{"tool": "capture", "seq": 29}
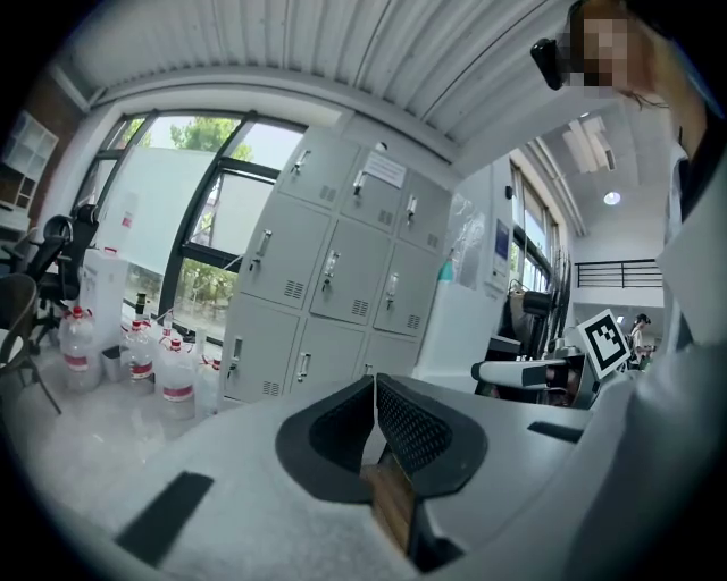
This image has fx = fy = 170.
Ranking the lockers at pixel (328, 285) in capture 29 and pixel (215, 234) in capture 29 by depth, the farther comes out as pixel (215, 234) in capture 29.
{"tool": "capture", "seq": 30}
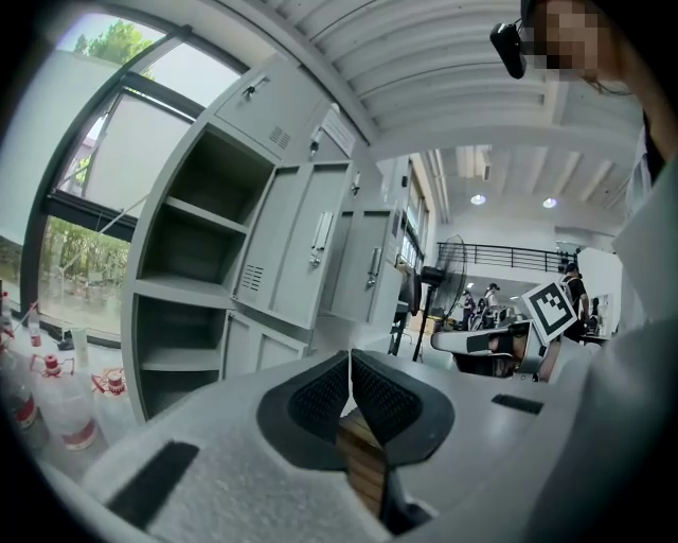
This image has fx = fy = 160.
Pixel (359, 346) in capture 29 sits 75.5cm from the camera.
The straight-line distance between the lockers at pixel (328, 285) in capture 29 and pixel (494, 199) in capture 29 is 236.1cm.
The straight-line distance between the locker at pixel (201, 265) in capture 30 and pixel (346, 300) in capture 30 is 67.0cm.
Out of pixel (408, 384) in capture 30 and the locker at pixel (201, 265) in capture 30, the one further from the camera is the locker at pixel (201, 265) in capture 30.
